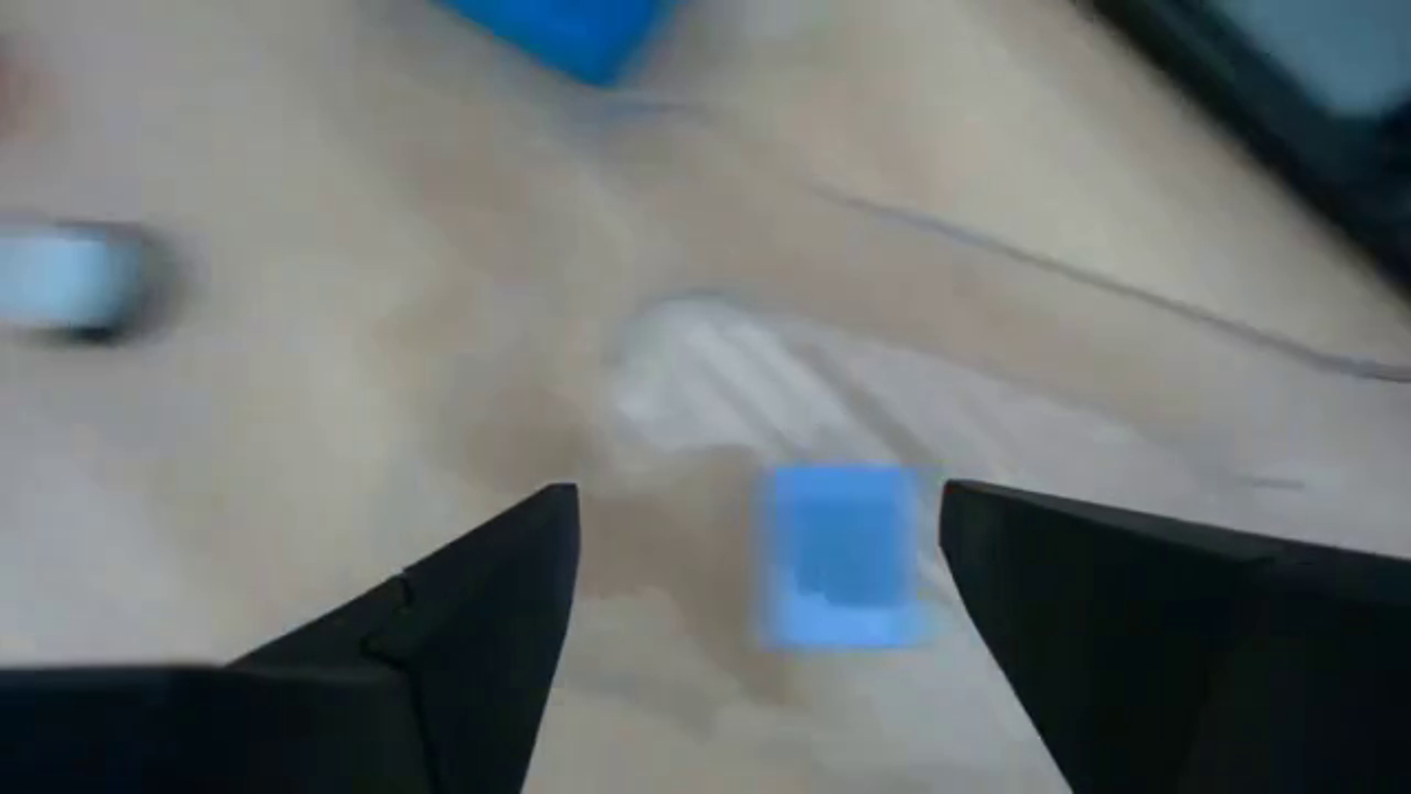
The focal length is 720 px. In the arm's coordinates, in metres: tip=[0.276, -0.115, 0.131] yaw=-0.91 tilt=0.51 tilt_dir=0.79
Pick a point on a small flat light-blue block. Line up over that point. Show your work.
Small flat light-blue block: pixel (838, 559)
Where the gripper would land: (762, 506)
Offset right in the picture ~ 0.024 m
Offset up in the picture ~ -0.016 m
Picture right, in the arm's axes = (cos(yaw), sin(yaw)) = (cos(-0.91), sin(-0.91)) = (0.614, -0.790)
Picture up, in the arm's axes = (-sin(yaw), cos(yaw)) = (0.790, 0.614)
Move = offset right * picture right + offset up * picture up = 0.024 * (0.614, -0.790) + (-0.016) * (0.790, 0.614) = (0.002, -0.029) m
Goal = tip + move = (0.276, -0.115) + (0.002, -0.029) = (0.278, -0.144) m
Distance to move = sqrt(0.002**2 + (-0.029)**2) = 0.029 m
Lined up before moving (within 0.02 m)? 0.029 >= 0.02, so no
